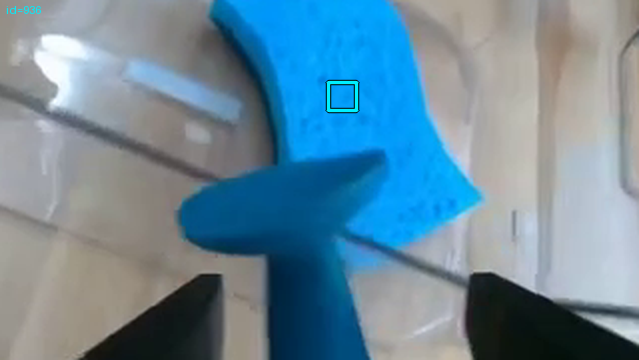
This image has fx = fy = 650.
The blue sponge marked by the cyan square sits 0.225 metres from the camera.
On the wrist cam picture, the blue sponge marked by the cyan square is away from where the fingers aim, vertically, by 0.006 metres up.
